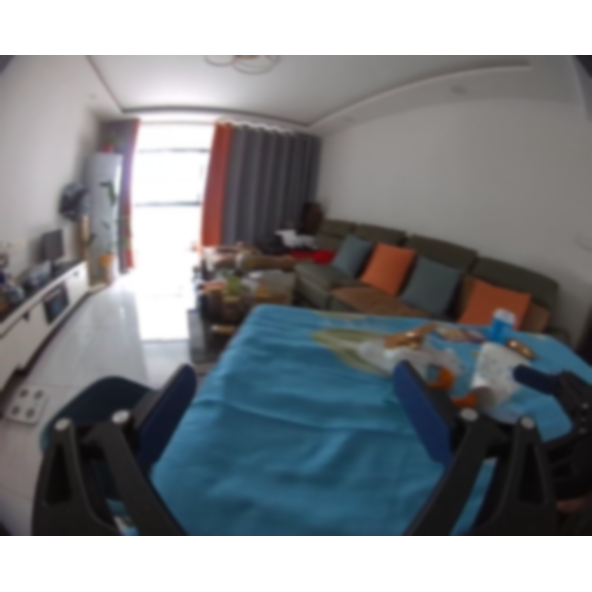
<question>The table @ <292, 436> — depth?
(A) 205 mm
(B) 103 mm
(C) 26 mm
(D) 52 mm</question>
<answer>A</answer>
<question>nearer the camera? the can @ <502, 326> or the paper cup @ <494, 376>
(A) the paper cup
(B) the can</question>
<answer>A</answer>
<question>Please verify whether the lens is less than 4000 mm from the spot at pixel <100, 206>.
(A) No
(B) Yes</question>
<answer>B</answer>
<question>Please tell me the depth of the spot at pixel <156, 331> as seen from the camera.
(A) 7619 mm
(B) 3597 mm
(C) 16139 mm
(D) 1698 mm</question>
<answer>D</answer>
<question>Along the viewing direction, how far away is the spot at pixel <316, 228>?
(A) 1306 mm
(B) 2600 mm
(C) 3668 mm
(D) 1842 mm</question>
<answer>C</answer>
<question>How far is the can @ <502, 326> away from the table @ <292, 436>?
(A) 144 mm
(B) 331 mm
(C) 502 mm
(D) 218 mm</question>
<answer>C</answer>
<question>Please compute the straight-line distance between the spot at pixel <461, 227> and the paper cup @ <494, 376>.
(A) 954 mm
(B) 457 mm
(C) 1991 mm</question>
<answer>C</answer>
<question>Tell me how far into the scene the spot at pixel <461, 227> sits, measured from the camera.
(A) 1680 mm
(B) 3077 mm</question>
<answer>A</answer>
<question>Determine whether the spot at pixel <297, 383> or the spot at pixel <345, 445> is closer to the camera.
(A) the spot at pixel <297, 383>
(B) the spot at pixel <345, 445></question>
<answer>B</answer>
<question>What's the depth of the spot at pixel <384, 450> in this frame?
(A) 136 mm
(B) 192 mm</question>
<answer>B</answer>
